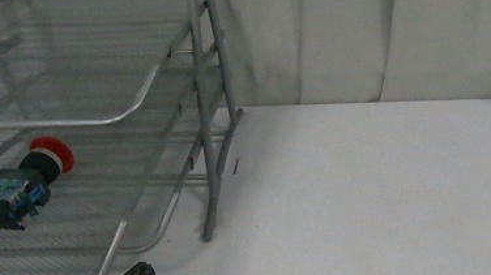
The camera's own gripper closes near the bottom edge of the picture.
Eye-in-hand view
In the direction the fingers point, how far is the rack at (201, 63) ahead of the jaws? [inches]
Answer:
15.6
do i go right to grab the rack at (201, 63)? Return a boolean.
Answer:
False
Question for the scene: gripper goes 20 inches ahead in its facing direction — is the button at (22, 183) still beyond it? Return a boolean.
Answer:
False
In order to align with the button at (22, 183), should the arm translate left or right?
Answer:
left
